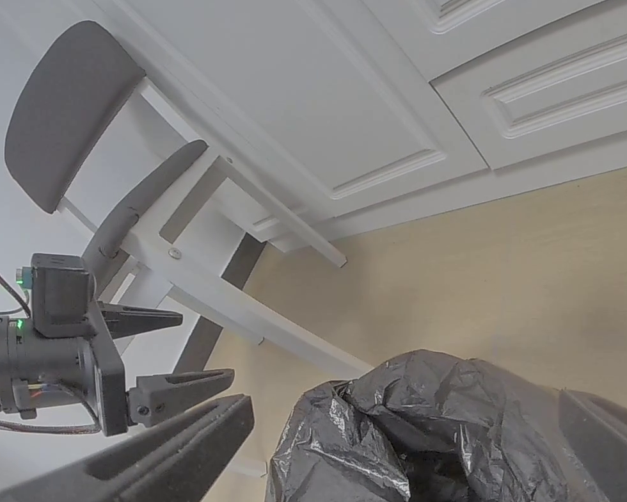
<question>Depth reading at point (588, 168)?</question>
<answer>I'd say 0.380m.</answer>
<question>Depth reading at point (119, 241)?</question>
<answer>I'd say 0.315m.</answer>
<question>Depth reading at point (197, 394)?</question>
<answer>I'd say 0.208m.</answer>
